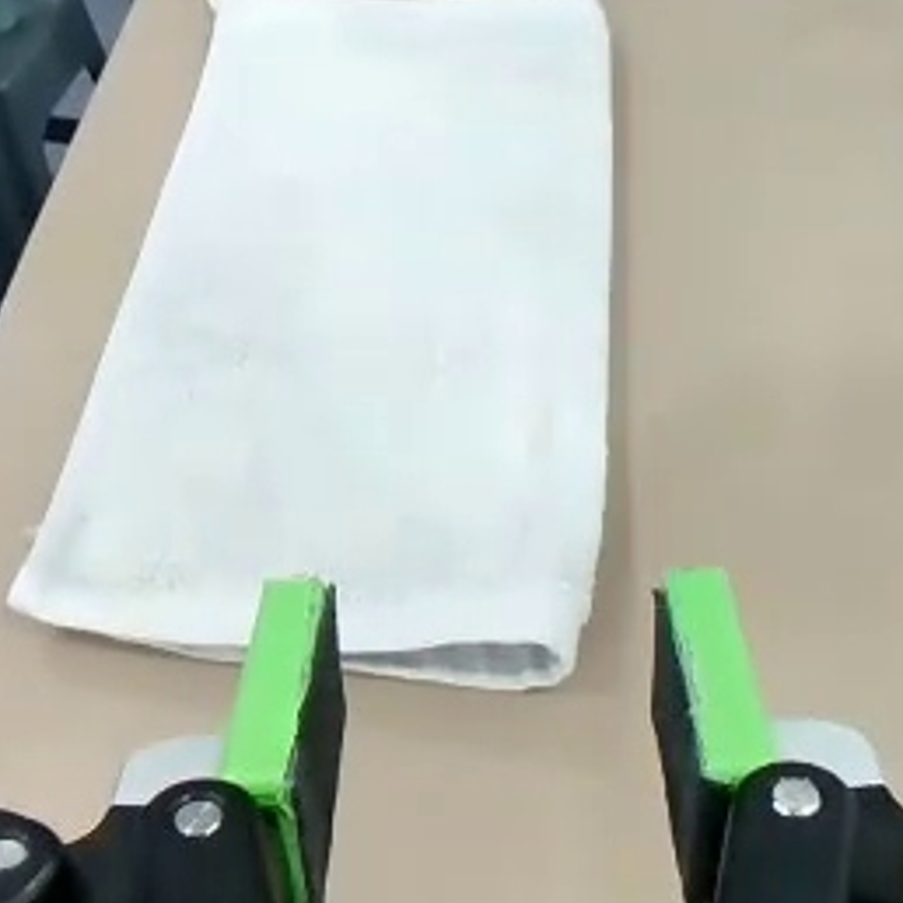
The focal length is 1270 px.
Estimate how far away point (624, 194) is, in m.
0.534
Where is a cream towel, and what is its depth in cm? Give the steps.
Position in the image: (372, 316)
Edge pixels: (122, 295), (606, 349)
Size in the image = √((606 - 122)² + (349 - 295)²) = 487 px
Actual size ≈ 19.0 cm
Distance = focal length · actual size / size in the image = 1270 · 19.0 / 487 = 49.5 cm
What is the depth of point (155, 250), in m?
0.504
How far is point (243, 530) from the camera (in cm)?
42.2
